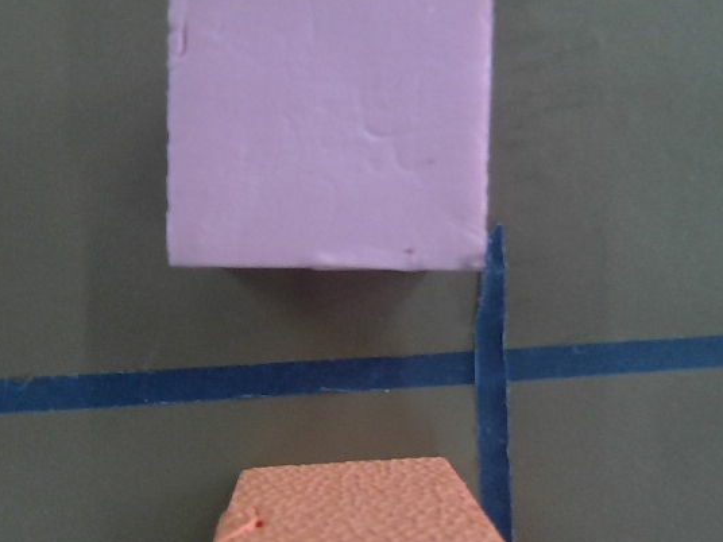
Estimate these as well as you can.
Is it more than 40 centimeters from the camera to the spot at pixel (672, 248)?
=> No.
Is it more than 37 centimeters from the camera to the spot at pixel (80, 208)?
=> No.
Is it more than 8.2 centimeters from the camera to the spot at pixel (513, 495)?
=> Yes.
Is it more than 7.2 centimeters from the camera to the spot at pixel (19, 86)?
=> Yes.
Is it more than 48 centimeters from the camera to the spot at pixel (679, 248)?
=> No.
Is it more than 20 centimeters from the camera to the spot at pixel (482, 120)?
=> No.
